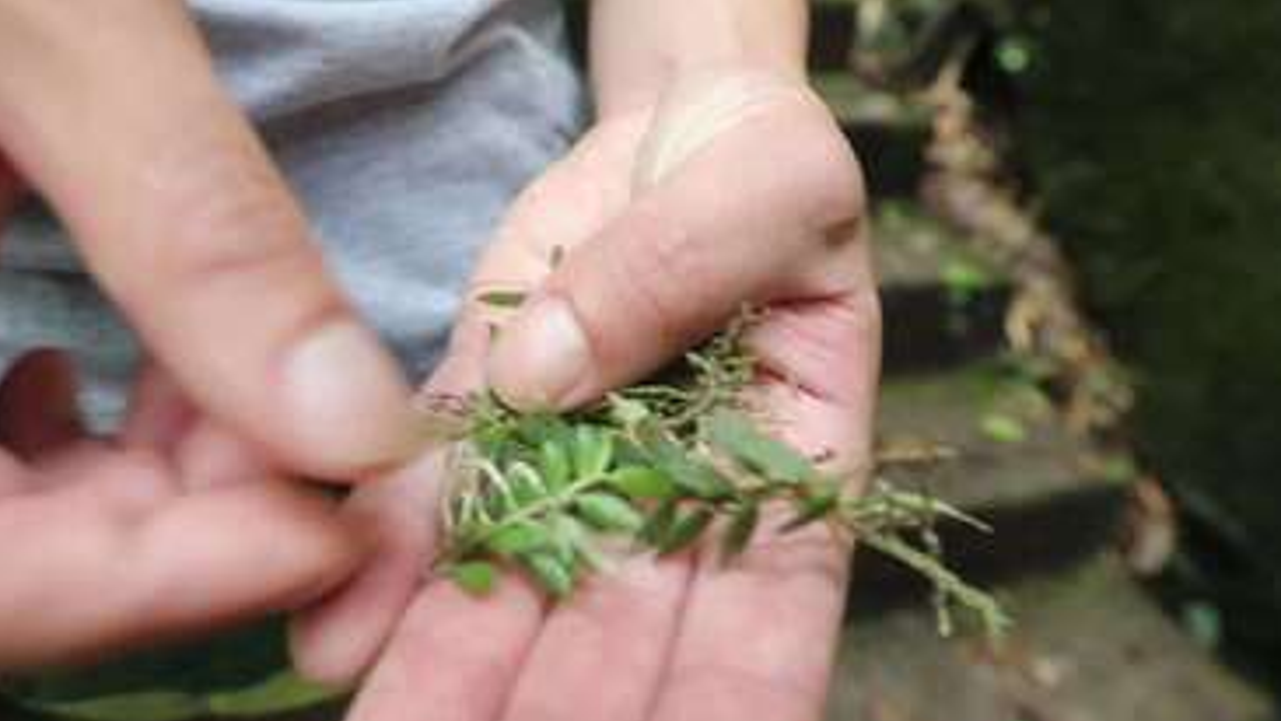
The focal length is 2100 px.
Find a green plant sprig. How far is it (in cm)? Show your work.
Location: (663, 488)
Endpoints: (453, 467), (978, 523)
Span in the image = sqrt((978 - 453)^2 + (523 - 467)^2) = 528 px
Real span: about 8.5 cm
Depth = focal length * real span / span in the image = 2100 * 8.5 / 528 = 33.8 cm
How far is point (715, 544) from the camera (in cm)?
33.3
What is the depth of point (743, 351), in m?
0.367
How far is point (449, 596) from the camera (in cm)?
31.8
